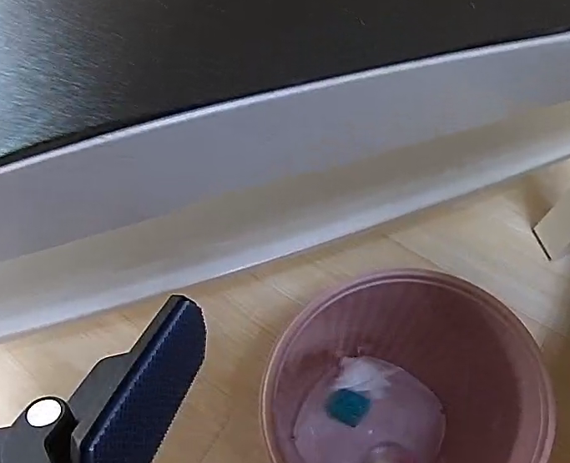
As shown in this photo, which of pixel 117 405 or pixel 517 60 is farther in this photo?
pixel 517 60

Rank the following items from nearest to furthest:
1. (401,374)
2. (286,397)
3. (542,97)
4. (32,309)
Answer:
1. (542,97)
2. (32,309)
3. (286,397)
4. (401,374)

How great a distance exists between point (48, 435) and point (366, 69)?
127 millimetres

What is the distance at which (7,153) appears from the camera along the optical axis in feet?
0.427

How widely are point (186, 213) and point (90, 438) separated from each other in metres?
0.318

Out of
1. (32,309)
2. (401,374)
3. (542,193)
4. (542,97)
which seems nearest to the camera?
(542,97)

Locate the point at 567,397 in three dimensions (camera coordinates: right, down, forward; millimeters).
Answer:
(320, 210, 522)

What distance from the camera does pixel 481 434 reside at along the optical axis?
0.433m

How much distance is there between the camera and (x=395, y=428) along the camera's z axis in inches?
19.65

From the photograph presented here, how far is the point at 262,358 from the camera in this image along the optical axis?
55.4cm

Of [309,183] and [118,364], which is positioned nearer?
[118,364]

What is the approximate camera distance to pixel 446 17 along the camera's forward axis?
0.521ft

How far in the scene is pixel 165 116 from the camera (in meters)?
0.138

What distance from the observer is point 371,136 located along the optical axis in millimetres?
174

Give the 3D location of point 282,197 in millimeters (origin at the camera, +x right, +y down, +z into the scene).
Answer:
(-2, -26, 394)

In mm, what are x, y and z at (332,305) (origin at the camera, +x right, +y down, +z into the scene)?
(33, 54, 372)

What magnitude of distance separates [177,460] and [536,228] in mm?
521

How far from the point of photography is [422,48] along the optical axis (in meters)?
0.151

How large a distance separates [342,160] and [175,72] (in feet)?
0.223

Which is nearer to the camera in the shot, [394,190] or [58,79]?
[58,79]

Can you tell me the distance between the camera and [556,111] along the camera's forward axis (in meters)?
0.436

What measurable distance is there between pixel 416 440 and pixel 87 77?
476 millimetres

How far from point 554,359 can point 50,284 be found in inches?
21.31
